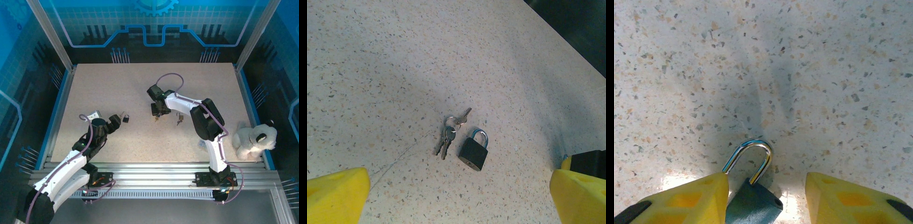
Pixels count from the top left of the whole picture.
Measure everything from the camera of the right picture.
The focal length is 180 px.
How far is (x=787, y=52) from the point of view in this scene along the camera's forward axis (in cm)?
9.2

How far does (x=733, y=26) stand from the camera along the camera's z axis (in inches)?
3.60

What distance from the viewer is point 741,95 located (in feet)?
0.315

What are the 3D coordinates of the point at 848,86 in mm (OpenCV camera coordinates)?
(43, -14, 94)

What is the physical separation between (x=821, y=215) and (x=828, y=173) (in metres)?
0.034

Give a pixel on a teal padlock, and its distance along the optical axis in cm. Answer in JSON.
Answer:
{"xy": [751, 201], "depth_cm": 8.9}

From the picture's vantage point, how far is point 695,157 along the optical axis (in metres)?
0.101

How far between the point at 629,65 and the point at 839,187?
0.118 meters

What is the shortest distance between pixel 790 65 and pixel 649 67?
0.074m

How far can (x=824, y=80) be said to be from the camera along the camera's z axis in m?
0.093

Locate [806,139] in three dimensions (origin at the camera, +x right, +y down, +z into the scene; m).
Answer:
(0.023, 0.014, 0.098)

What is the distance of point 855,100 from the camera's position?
94 millimetres

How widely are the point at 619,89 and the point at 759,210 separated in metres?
0.097

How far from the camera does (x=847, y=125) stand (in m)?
0.096

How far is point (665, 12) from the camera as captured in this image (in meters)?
0.092
